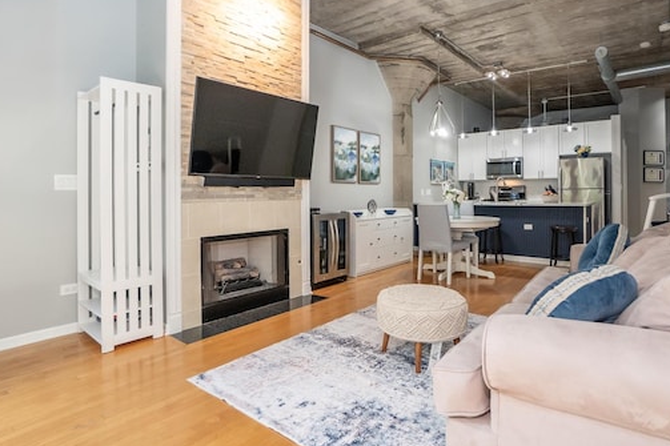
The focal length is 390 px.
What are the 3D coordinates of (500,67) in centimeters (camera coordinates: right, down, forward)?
(279, -263, 624)

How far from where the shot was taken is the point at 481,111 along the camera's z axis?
895cm

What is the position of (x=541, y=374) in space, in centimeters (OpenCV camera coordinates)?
(58, 42, 107)

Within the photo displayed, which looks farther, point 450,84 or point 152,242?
point 450,84

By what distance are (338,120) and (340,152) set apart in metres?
0.45

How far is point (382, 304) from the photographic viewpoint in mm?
2545

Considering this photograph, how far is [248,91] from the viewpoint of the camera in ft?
11.2

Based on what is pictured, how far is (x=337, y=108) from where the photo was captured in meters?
5.38

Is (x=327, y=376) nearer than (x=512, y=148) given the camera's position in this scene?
Yes

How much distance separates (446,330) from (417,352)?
8.7 inches

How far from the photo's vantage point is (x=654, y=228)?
2.57 meters

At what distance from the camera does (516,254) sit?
241 inches

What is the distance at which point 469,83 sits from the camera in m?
7.22

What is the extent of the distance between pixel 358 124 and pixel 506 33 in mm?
2359

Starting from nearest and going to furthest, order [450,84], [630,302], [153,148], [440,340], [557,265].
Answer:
[630,302], [440,340], [153,148], [557,265], [450,84]

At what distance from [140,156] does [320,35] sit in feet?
10.1

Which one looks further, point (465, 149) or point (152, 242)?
point (465, 149)

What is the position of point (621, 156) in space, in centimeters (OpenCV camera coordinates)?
(517, -120, 659)

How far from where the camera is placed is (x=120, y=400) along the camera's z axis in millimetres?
2263

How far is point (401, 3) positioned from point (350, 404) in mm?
4137

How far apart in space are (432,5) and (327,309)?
3.58 meters

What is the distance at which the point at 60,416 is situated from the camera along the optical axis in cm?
213

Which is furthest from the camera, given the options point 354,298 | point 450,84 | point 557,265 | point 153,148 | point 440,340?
point 450,84
